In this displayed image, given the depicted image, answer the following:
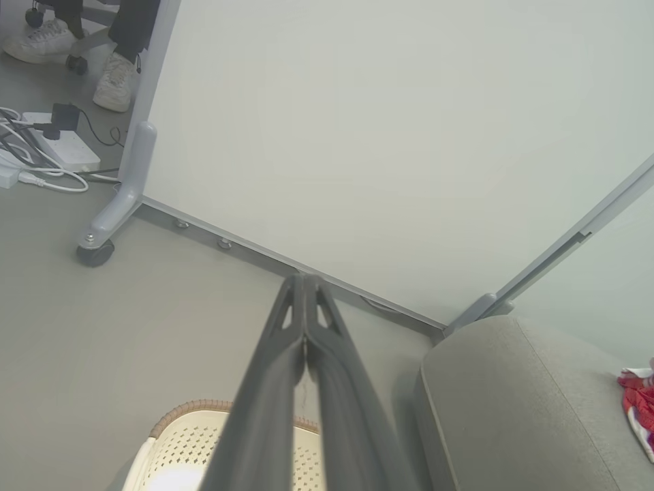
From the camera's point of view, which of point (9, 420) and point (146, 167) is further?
point (146, 167)

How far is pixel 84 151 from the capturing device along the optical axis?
0.818 metres

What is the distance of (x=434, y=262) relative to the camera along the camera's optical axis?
867mm

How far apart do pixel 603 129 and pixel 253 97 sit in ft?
2.305

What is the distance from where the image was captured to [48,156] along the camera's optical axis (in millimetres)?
745

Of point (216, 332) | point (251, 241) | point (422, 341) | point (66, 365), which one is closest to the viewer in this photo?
point (66, 365)

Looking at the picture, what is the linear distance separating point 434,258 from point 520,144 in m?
0.313

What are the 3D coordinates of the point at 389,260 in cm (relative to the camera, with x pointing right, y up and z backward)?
(16.0, -3.8, -85.8)

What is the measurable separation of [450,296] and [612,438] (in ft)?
1.731

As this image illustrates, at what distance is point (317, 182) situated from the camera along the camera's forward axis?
725 mm

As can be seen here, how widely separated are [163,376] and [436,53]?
2.390ft

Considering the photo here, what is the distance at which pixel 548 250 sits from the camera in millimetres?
863

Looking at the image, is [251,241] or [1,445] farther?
[251,241]

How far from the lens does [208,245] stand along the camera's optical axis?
0.833 meters

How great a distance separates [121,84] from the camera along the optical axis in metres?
1.117

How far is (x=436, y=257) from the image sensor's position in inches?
33.85

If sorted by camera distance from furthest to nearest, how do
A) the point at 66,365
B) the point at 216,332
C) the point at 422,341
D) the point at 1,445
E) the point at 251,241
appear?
the point at 422,341 > the point at 251,241 > the point at 216,332 > the point at 66,365 > the point at 1,445

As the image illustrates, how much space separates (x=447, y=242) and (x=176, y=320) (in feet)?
2.107

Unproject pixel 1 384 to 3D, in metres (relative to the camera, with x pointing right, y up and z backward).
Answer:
(-0.442, -0.188, -0.402)

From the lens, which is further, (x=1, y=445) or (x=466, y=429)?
(x=466, y=429)

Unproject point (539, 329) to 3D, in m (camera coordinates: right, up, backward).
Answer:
(0.392, -0.155, -0.613)

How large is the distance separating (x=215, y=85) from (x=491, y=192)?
61.8 centimetres

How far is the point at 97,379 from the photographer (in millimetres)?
475
